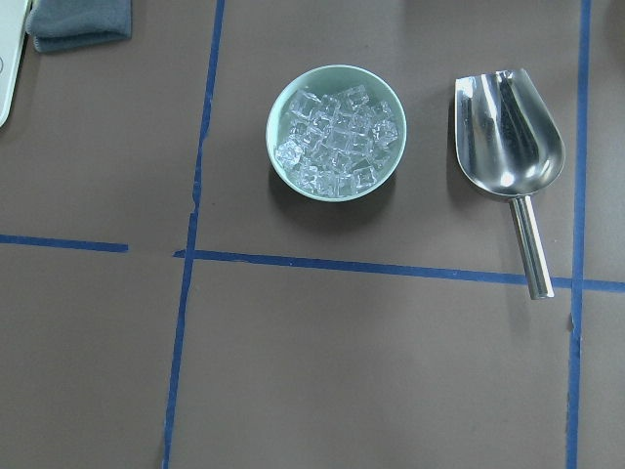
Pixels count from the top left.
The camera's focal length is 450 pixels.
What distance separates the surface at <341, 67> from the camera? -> The surface at <341, 67> appears at a camera distance of 17.4 in.
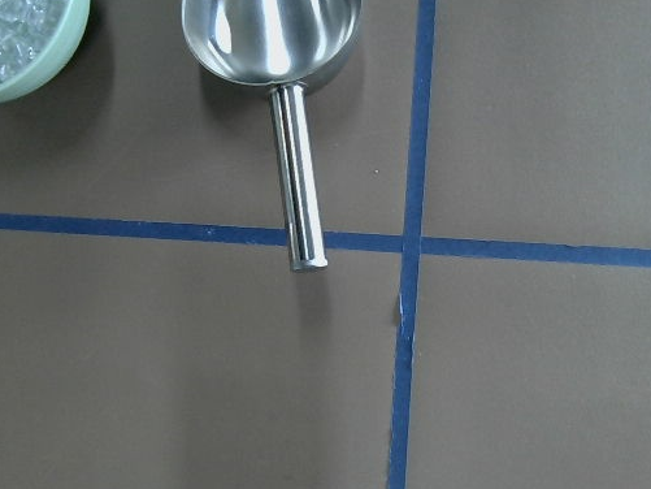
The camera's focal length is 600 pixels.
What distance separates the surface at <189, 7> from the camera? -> The surface at <189, 7> appears at a camera distance of 12.8 in.
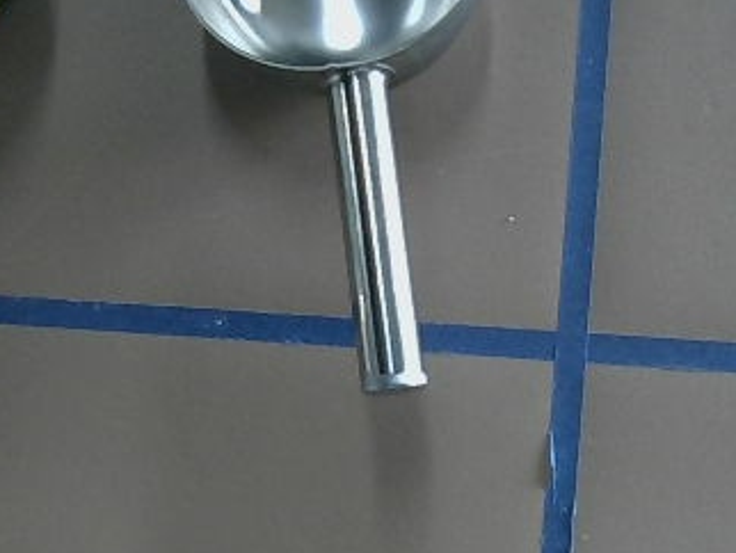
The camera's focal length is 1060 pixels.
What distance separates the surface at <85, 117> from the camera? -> The surface at <85, 117> appears at a camera distance of 14.7 in.
